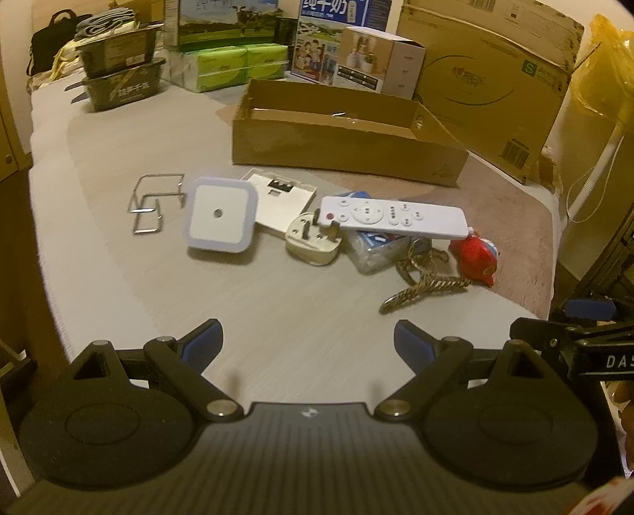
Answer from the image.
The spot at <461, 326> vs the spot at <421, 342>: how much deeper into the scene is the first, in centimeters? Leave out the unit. 13.9
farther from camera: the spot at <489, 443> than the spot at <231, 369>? No.
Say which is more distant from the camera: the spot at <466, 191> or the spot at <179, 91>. spot at <179, 91>
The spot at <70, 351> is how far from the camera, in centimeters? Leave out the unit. 17.1
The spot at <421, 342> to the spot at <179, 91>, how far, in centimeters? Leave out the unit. 70.5
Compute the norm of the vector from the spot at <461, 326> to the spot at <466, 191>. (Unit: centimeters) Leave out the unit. 26.9
